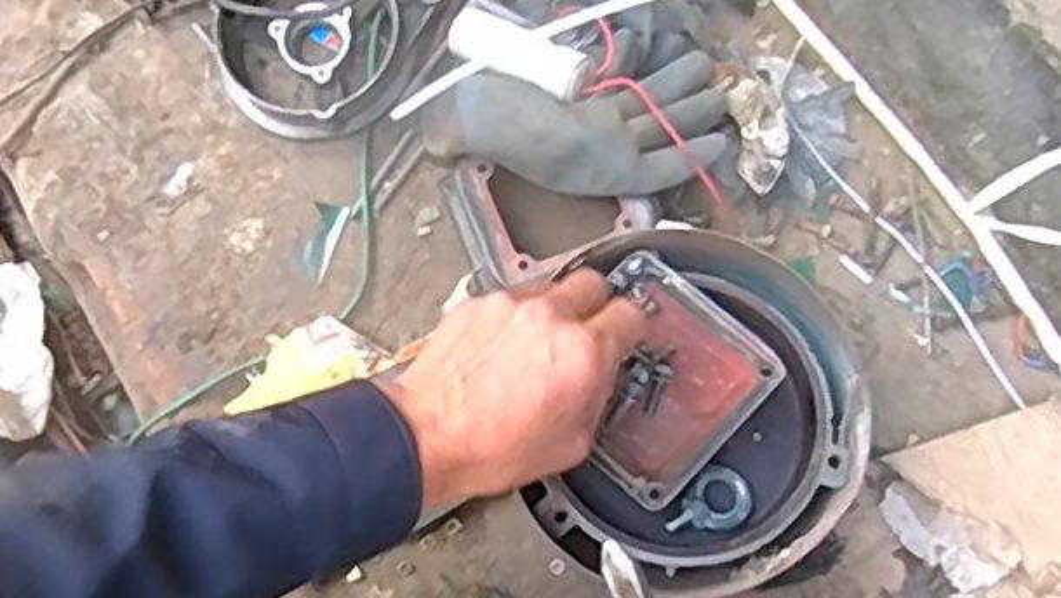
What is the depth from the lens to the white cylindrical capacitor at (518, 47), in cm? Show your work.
Opposite edges: (452, 23), (582, 79)
Actual size across the line of sight ≈ 9.0 cm
Size in pixels = √((582 − 452)² + (79 − 23)²) = 142 px
Focal length ≈ 1020 px
Distance = focal length × actual size / size in pixels = 1020 × 9.0 / 142 = 64.6 cm
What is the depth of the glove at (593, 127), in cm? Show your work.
Opposite edges: (424, 142), (726, 110)
Actual size across the line of sight ≈ 18.4 cm
Size in pixels = √((726 − 424)² + (142 − 110)²) = 304 px
Distance = focal length × actual size / size in pixels = 1020 × 18.4 / 304 = 61.7 cm
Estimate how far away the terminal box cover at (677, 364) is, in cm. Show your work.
Opposite edges: (730, 314), (594, 464)
Actual size across the line of sight ≈ 11.2 cm
Size in pixels = √((730 − 594)² + (464 − 314)²) = 202 px
Distance = focal length × actual size / size in pixels = 1020 × 11.2 / 202 = 56.6 cm
